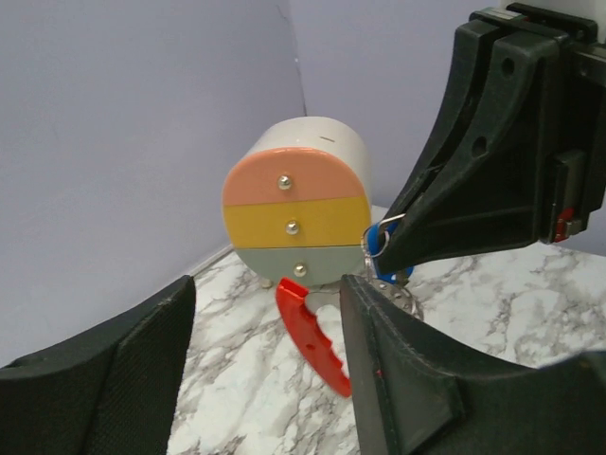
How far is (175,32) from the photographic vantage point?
691mm

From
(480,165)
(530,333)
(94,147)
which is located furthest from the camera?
(94,147)

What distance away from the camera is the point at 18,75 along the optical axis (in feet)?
1.76

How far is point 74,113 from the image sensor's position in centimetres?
59.9

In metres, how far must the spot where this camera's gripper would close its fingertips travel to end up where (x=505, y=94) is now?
0.12

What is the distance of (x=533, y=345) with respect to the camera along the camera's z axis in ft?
1.75

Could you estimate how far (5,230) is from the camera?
56.2cm

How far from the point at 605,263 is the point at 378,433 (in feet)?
2.33

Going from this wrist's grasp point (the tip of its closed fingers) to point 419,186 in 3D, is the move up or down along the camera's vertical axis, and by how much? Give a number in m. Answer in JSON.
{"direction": "up", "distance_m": 0.041}

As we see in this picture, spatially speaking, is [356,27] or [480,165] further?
[356,27]

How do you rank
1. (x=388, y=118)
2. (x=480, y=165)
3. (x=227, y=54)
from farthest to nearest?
(x=388, y=118) → (x=227, y=54) → (x=480, y=165)

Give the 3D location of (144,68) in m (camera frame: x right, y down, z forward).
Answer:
(-0.261, -0.261, 0.665)

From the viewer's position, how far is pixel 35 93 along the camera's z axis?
55.5cm

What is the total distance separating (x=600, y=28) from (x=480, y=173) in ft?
0.22

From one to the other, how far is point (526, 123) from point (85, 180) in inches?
24.94

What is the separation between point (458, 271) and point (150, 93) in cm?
59.4

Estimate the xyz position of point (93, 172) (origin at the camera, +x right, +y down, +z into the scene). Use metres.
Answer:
(-0.334, -0.088, 0.639)

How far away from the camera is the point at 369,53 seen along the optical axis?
0.80 m

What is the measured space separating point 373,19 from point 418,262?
676 mm

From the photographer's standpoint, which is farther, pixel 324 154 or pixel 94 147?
pixel 94 147

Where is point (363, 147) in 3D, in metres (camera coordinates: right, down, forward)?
(0.099, -0.133, 0.688)

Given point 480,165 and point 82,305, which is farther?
point 82,305

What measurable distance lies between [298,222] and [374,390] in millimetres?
527

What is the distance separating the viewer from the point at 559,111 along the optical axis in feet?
0.55

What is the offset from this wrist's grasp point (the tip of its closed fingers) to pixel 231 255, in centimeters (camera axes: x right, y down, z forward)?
(-13.4, 3.7, 68.5)

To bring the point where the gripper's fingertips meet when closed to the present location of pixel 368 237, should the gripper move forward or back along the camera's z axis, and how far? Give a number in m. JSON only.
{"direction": "forward", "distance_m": 0.069}

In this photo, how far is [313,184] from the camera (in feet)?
1.93
